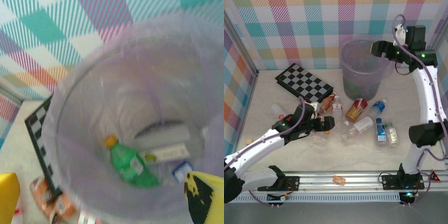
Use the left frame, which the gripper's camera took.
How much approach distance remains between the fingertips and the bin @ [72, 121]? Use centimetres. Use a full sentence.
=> The remaining forward travel before the fingers are even with the bin @ [72, 121] is 21.1 centimetres.
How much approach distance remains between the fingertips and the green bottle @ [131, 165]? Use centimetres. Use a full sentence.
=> The remaining forward travel before the fingers are even with the green bottle @ [131, 165] is 22.2 centimetres.
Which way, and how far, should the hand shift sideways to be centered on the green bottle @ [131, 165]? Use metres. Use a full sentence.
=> Centering the tool tip on the green bottle @ [131, 165] calls for a sideways translation of 0.065 metres right.
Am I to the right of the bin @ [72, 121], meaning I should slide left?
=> Yes.
